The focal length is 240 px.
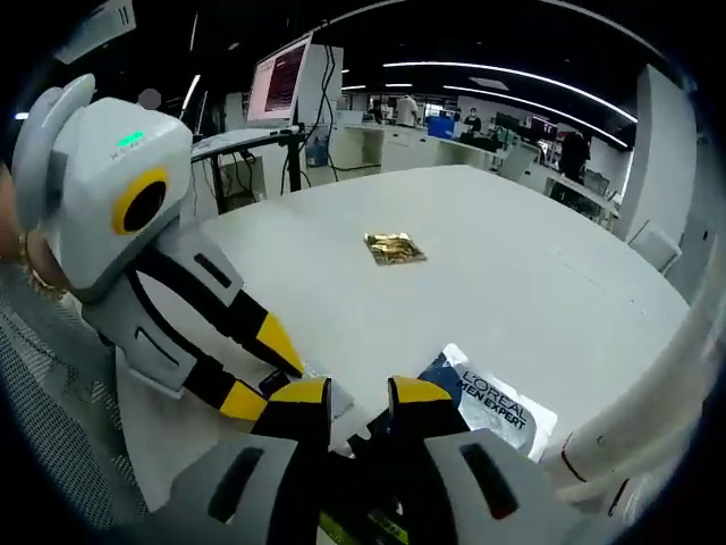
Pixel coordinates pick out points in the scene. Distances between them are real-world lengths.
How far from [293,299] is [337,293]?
0.144 ft

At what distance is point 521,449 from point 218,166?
5.550 feet

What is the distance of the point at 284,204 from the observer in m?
0.426

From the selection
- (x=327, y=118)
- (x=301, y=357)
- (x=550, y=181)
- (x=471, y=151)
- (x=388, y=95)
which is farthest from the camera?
(x=388, y=95)

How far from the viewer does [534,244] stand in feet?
1.138

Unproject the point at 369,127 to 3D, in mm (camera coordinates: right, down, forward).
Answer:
(125, -1923, 2762)

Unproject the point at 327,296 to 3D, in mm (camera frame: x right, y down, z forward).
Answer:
(-31, 23, 231)

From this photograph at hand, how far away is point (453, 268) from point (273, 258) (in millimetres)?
219

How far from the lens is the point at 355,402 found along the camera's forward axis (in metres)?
0.146

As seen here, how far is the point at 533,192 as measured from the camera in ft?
2.324

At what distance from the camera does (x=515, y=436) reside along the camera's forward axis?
0.110 m

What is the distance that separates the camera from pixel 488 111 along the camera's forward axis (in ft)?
13.026

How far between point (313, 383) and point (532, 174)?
7.577ft

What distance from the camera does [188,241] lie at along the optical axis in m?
0.110

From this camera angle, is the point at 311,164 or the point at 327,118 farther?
the point at 311,164

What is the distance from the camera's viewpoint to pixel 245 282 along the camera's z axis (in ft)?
0.799

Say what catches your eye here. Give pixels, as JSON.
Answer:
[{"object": "beaded bracelet", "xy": [31, 276]}]

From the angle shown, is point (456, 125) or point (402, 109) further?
point (402, 109)
